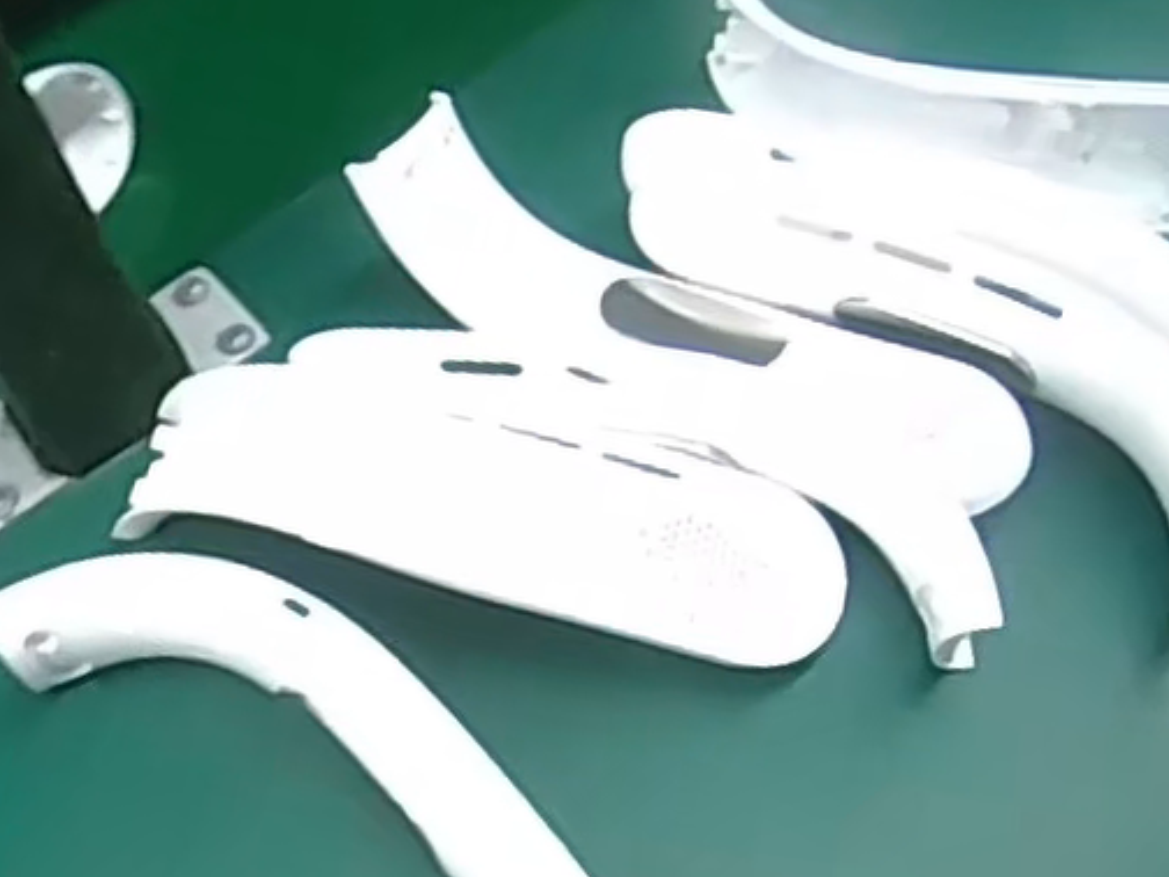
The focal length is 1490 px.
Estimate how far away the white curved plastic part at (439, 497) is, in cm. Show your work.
Edges: (152, 440), (848, 590)
Real size ~ 19.3 cm
Size in the image = sqrt((848 - 152)**2 + (590 - 440)**2) = 712 px
Depth = focal length * real size / size in the image = 1490 * 19.3 / 712 = 40.4 cm
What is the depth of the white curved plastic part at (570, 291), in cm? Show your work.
Edges: (351, 164), (1007, 501)
Real size ~ 20.9 cm
Size in the image = sqrt((1007 - 351)**2 + (501 - 164)**2) = 737 px
Depth = focal length * real size / size in the image = 1490 * 20.9 / 737 = 42.3 cm
